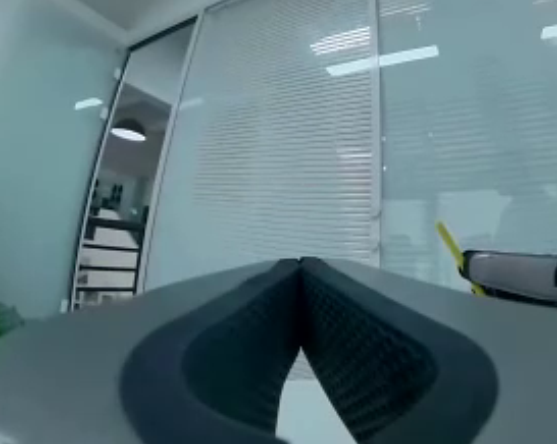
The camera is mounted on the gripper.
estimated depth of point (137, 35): 1.98 m
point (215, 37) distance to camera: 1.49 m
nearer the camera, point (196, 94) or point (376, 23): point (376, 23)
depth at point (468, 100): 0.80 m
